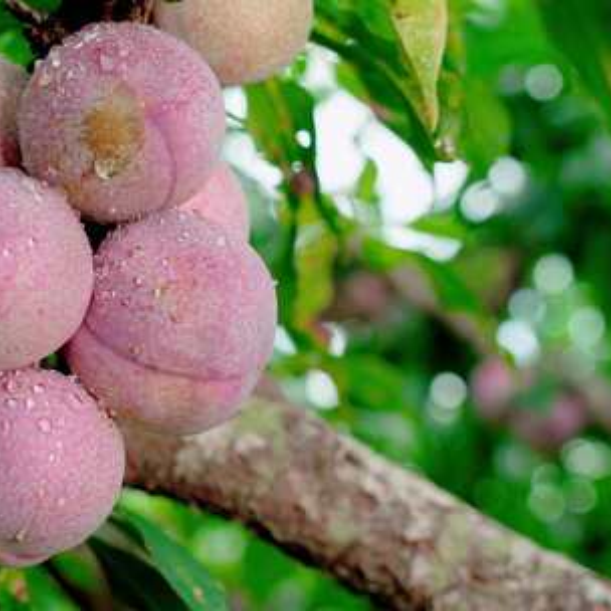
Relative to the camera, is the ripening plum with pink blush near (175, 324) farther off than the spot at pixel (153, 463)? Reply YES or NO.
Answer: NO
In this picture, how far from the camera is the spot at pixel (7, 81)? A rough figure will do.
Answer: 48 cm
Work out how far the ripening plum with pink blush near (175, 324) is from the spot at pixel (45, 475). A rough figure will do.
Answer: 4 cm
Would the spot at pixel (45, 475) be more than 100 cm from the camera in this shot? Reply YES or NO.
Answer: NO
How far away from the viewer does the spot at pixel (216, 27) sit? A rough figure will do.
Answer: 48 cm
